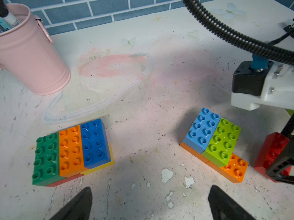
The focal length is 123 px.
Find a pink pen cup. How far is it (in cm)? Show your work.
Location: (26, 57)
Edges: (10, 72), (46, 30)
Span in the image = √((46 − 10)² + (72 − 30)²) = 55 px
Actual span ≈ 9.4 cm
Depth = focal length × actual span / span in the image = 123 × 9.4 / 55 = 21.0 cm
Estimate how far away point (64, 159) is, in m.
0.171
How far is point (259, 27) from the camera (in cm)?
38.5
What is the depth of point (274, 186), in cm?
18.9
